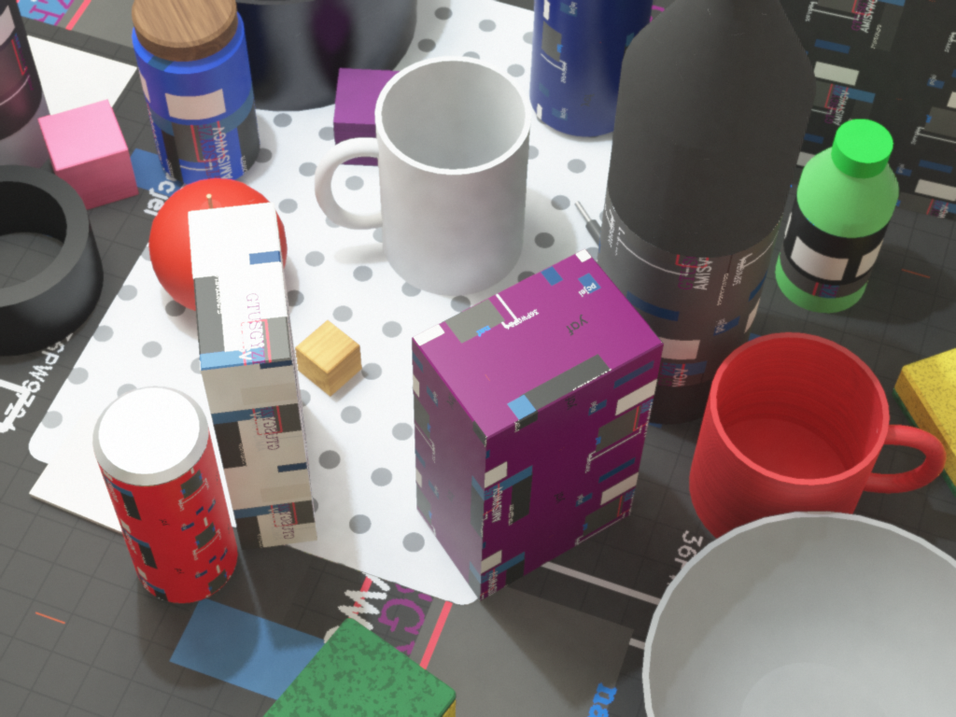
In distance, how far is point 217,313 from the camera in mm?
740

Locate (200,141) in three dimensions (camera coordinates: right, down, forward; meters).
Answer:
(-0.161, -0.126, 0.962)

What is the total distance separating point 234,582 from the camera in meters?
0.863

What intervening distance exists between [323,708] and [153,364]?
24.4 cm

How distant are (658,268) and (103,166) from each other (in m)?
0.355

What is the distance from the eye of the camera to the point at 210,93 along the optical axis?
3.058 ft

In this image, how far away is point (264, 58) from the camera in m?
0.997

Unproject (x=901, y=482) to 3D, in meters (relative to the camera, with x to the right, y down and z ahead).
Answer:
(0.222, 0.065, 0.869)

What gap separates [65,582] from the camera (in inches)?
33.91

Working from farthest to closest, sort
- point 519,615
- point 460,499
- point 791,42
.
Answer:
point 519,615 → point 460,499 → point 791,42

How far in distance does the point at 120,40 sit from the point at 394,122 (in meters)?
0.242

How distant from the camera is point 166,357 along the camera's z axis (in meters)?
0.937

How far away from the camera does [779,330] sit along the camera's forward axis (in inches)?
37.60

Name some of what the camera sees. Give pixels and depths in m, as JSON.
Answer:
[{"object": "block", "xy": [329, 358], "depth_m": 0.908}, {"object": "can", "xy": [166, 492], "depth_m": 0.753}]

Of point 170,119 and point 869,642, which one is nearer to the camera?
point 869,642

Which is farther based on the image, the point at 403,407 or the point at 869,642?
the point at 403,407

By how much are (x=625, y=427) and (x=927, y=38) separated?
0.283 meters

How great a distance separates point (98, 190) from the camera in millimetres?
985
